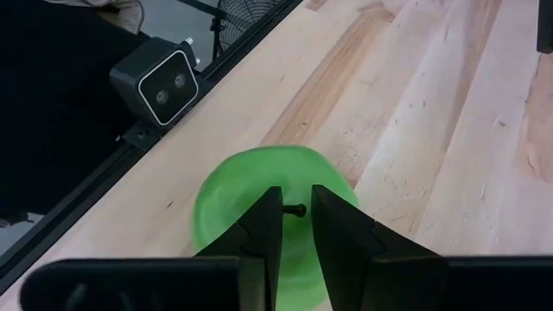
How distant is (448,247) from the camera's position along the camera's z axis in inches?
6.73

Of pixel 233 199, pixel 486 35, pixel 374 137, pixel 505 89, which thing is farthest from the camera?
pixel 486 35

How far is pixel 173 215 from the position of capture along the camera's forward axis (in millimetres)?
181

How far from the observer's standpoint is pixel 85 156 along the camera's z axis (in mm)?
467

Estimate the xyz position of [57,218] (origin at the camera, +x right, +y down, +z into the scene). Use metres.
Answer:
(-0.140, 0.042, 0.179)

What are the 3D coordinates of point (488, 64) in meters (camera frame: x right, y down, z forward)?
(0.197, -0.082, 0.256)

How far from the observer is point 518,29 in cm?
28.2

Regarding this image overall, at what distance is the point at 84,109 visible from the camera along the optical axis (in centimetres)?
46.0

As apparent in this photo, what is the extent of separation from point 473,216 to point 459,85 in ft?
0.396

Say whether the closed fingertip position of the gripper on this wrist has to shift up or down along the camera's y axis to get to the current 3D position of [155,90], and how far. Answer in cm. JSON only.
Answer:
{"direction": "up", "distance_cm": 6.0}

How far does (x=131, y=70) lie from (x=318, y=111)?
13.6 cm

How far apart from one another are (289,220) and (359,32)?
0.237m

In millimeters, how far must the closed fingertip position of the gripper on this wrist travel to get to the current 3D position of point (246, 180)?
25

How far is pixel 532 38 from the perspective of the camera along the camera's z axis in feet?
0.901

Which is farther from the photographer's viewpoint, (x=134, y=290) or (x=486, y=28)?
(x=486, y=28)

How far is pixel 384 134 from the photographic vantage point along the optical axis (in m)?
0.215

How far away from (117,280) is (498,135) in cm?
26.5

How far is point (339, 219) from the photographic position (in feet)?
0.249

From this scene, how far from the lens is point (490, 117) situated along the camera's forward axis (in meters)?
0.224

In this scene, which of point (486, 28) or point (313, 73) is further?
point (486, 28)

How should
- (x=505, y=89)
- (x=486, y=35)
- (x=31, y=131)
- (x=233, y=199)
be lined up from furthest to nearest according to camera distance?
1. (x=31, y=131)
2. (x=486, y=35)
3. (x=505, y=89)
4. (x=233, y=199)

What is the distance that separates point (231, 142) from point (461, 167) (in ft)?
0.553

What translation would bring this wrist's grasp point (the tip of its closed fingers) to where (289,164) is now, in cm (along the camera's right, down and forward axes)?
(-0.4, -1.4, 1.3)

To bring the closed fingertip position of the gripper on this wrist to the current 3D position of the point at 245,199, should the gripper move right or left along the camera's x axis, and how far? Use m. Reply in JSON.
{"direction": "left", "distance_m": 0.022}

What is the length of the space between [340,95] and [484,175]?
120 mm

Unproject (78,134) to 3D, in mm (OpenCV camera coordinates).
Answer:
(-321, -31, 455)

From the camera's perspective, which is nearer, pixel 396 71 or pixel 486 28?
pixel 396 71
